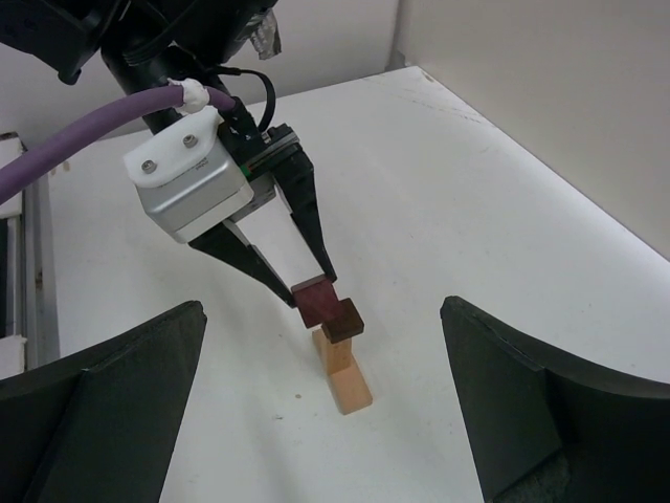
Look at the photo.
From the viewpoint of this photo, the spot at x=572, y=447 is 3 in away.
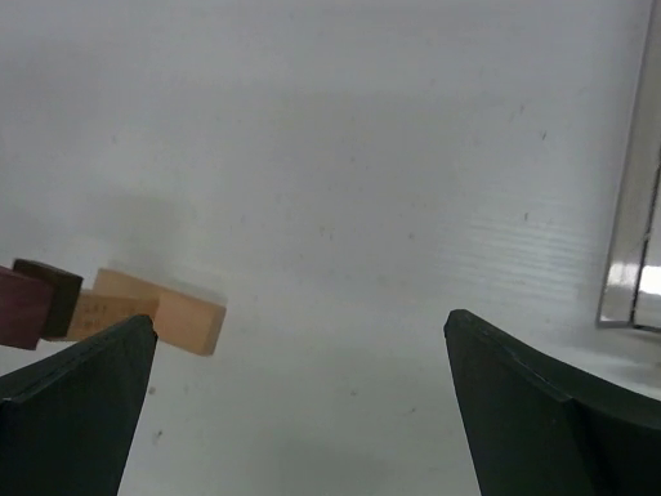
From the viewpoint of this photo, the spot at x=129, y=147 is 14 in away.
